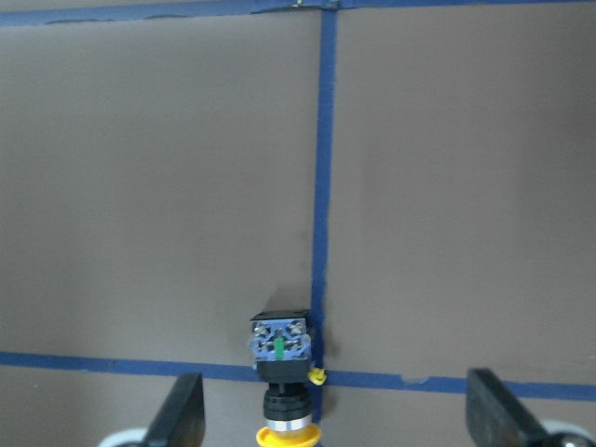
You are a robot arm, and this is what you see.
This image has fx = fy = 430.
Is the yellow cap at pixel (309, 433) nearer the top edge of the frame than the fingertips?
no
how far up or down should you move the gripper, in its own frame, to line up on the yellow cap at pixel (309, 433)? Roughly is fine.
7 cm down
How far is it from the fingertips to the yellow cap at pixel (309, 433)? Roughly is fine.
11 cm
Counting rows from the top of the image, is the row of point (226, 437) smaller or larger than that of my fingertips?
larger
